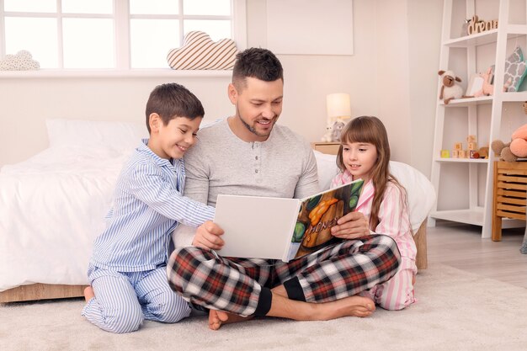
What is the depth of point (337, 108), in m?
4.500
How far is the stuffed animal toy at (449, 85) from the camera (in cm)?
417.6
